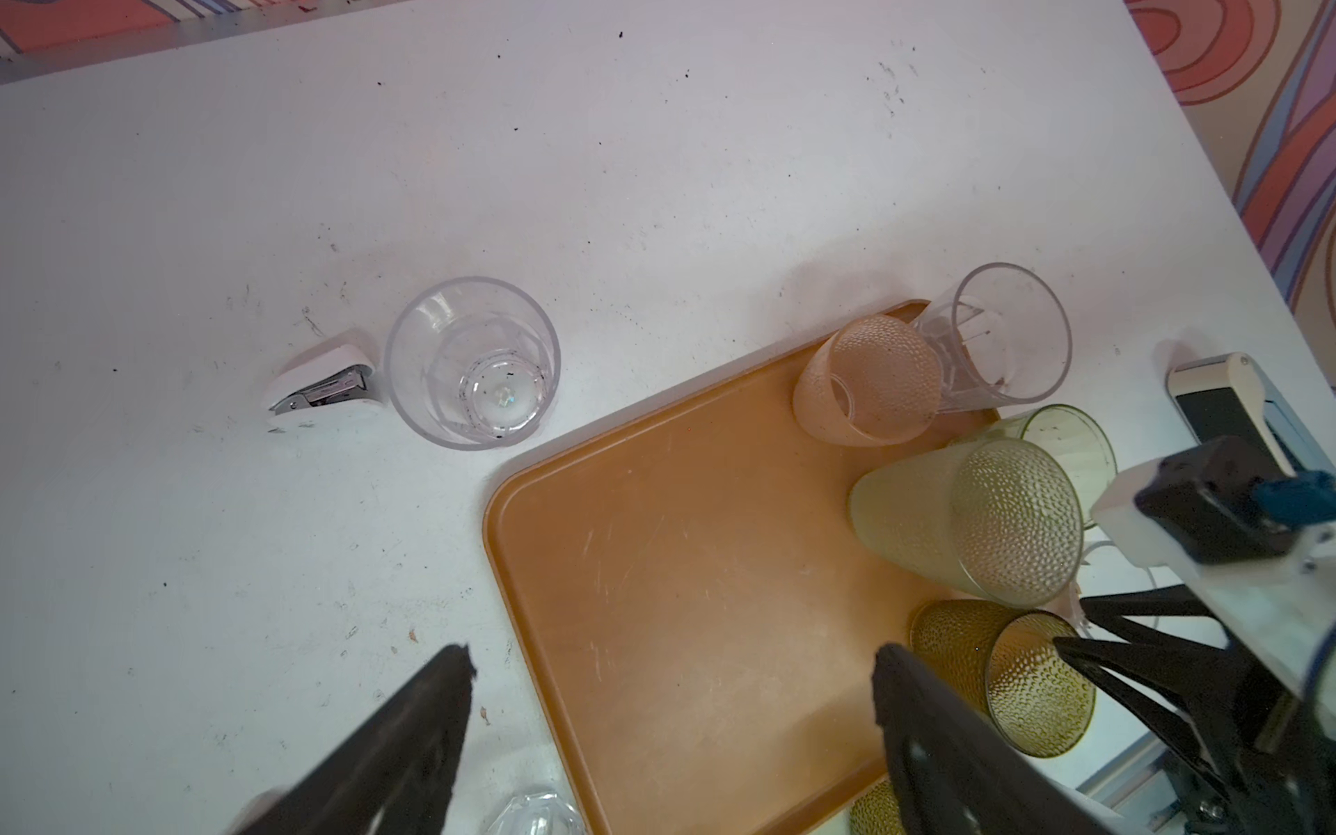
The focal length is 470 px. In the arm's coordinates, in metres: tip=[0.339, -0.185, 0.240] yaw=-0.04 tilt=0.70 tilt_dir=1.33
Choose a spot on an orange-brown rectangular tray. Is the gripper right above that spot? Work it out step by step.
Orange-brown rectangular tray: pixel (702, 604)
Where the gripper would land: (611, 569)
Gap right in the picture ≈ 0.062 m
Gap up in the picture ≈ -0.023 m
Picture right, in the arm's axes = (cos(yaw), sin(yaw)) = (cos(-0.04), sin(-0.04)) = (0.999, -0.040)
Picture up, in the arm's axes = (-sin(yaw), cos(yaw)) = (0.040, 0.999)
Move = gap right × picture right + gap up × picture up = 0.062 × (0.999, -0.040) + (-0.023) × (0.040, 0.999) = (0.061, -0.025) m
Goal = tip + move = (0.339, -0.185) + (0.061, -0.025) = (0.400, -0.210) m
Length of the move = √(0.061² + (-0.025)²) = 0.066 m
Lined up (within 0.02 m)? 0.066 ≥ 0.02, so no
